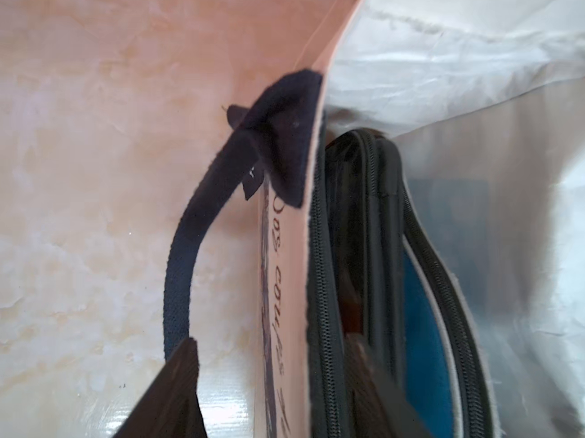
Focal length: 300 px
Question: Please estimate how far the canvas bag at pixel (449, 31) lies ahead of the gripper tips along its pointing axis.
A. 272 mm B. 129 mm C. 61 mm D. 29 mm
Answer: C.

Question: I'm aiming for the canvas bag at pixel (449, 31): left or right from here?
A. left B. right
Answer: B.

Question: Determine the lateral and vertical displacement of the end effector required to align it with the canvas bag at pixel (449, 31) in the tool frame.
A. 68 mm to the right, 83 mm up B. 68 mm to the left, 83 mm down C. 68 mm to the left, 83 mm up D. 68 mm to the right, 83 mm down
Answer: A.

